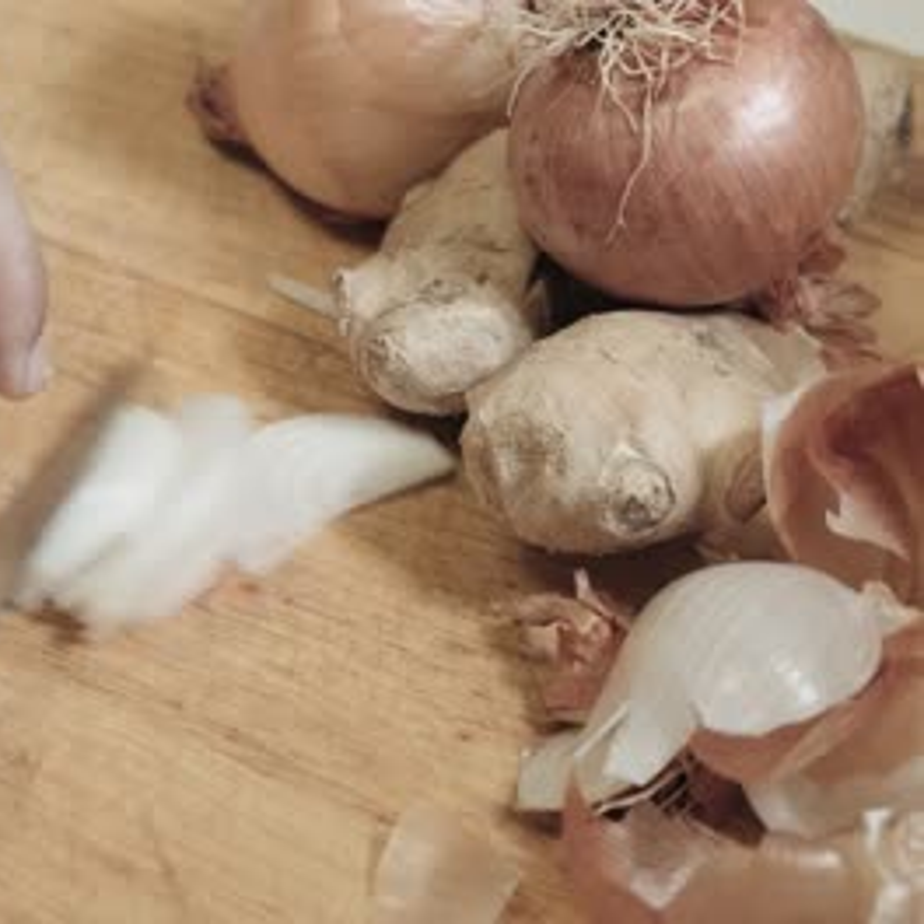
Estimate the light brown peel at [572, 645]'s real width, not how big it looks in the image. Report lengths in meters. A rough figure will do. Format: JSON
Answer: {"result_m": 0.02}
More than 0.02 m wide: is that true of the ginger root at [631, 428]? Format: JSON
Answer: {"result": true}
